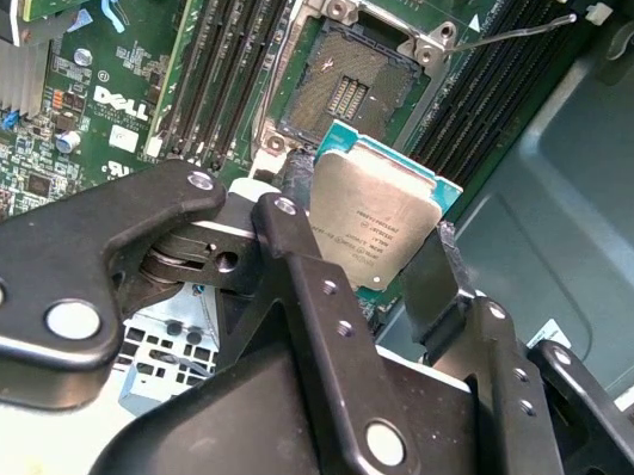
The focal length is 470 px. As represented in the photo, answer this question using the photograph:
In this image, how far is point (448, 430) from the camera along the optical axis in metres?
0.079

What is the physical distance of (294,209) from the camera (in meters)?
0.110

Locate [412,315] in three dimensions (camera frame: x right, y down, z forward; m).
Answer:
(0.028, 0.023, 0.140)

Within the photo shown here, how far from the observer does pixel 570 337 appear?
173 mm

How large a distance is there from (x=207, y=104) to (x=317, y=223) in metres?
0.116

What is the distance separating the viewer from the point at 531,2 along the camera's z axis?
8.21 inches

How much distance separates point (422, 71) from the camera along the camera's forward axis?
0.225 m

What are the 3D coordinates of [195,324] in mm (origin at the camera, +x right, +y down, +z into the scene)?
(-87, 62, 338)

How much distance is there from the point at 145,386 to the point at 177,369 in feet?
0.262

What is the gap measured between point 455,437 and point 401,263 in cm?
8.2

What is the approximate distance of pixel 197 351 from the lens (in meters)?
0.339

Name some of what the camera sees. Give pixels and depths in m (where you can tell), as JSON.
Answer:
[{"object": "cpu", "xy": [368, 222], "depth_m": 0.148}, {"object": "thin lever wire", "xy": [509, 36]}]

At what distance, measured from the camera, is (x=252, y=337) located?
0.092 metres

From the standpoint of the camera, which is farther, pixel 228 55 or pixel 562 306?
pixel 228 55

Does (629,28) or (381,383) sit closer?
(381,383)

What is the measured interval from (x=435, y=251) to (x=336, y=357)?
3.20 inches

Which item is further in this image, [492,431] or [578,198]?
[578,198]

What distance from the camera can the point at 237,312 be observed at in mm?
107
